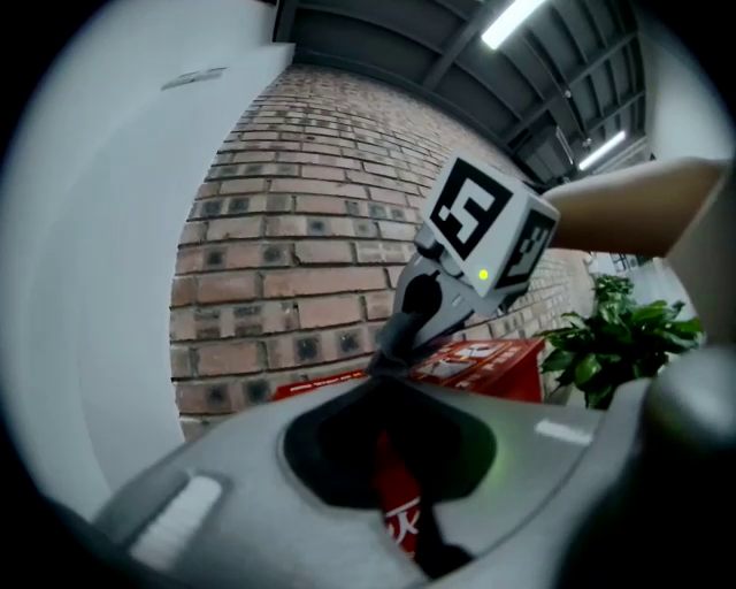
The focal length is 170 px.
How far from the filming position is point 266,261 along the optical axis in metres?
0.280

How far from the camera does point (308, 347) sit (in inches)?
10.62

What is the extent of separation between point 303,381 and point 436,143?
114.4cm

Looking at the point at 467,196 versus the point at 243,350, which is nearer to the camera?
the point at 467,196

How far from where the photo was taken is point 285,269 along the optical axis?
29.0 cm

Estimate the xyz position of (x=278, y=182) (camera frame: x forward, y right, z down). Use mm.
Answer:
(331, -223, -254)

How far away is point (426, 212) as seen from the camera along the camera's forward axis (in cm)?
12.7

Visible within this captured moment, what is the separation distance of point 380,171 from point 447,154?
569 mm

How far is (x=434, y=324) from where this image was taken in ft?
0.525

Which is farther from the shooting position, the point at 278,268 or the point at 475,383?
the point at 278,268

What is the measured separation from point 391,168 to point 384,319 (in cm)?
48.0

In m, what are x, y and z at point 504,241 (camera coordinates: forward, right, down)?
(0.077, 0.067, -0.027)

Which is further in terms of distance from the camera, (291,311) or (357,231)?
(357,231)

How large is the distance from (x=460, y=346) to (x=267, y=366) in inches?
13.20

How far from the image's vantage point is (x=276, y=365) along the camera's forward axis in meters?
0.243

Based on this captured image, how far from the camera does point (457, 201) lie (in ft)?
0.322

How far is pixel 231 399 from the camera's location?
0.200m

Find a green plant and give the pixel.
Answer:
[621,341]
